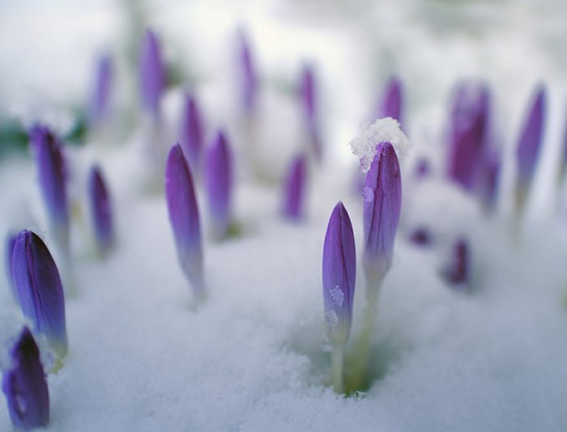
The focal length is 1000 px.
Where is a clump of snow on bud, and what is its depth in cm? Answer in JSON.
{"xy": [376, 138], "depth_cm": 22.6}
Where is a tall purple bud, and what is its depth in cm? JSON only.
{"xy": [381, 215], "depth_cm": 23.3}
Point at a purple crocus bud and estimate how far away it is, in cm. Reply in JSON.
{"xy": [185, 217], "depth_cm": 25.1}
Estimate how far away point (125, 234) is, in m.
0.305
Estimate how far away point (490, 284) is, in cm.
30.1
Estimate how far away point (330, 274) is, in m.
0.227
